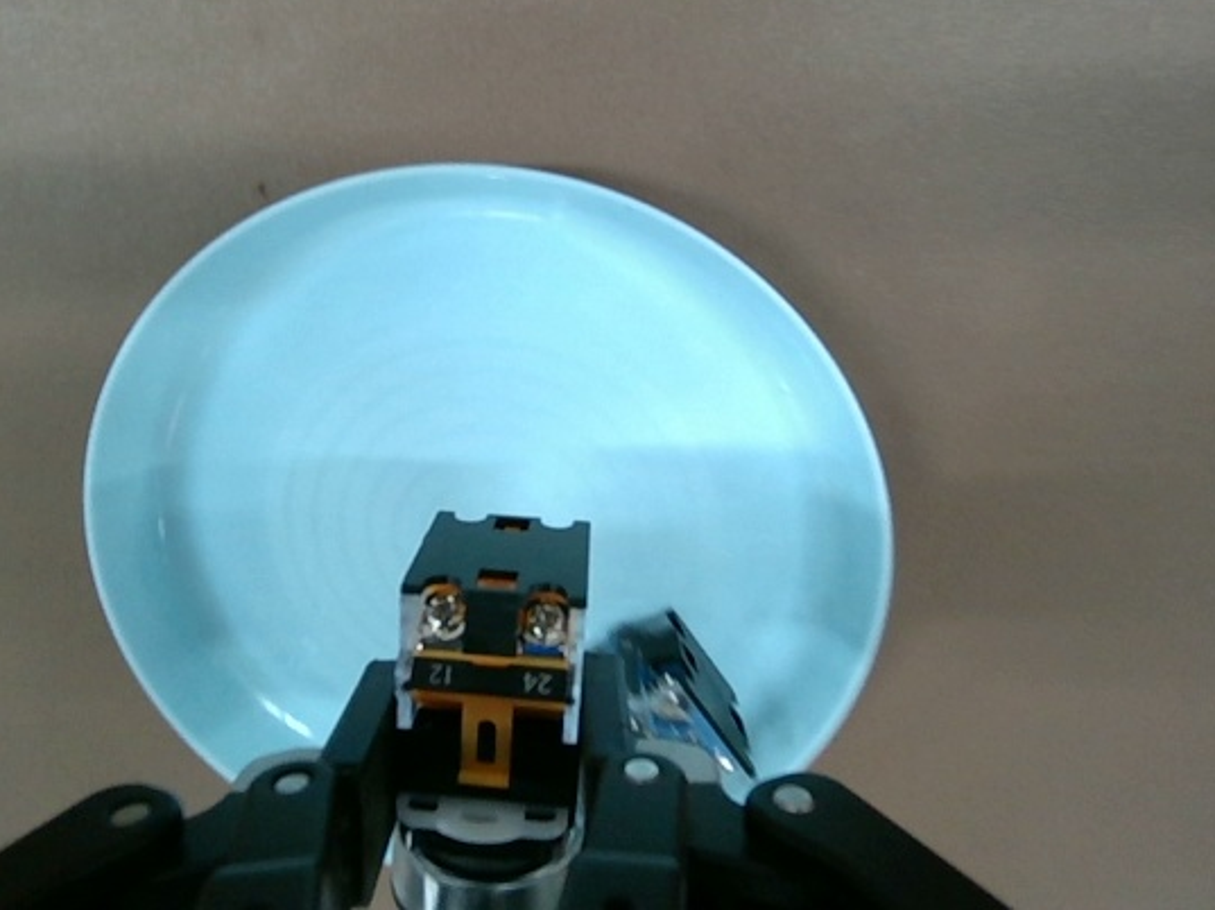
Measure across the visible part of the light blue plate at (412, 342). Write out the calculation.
True span ≈ 17.5 cm
Edges: (86, 471), (878, 468)
Span in the image = sqrt((878 - 86)^2 + (471 - 468)^2) = 792 px
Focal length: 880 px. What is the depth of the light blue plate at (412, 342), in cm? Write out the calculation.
Distance from the camera = focal length * true span / span in the image = 880 * 17.5 / 792 = 19.4 cm
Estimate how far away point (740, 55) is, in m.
0.175
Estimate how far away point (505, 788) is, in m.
0.124
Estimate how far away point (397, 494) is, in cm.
21.3
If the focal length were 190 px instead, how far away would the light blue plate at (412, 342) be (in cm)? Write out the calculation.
Distance from the camera = focal length * true span / span in the image = 190 * 17.5 / 792 = 4.2 cm
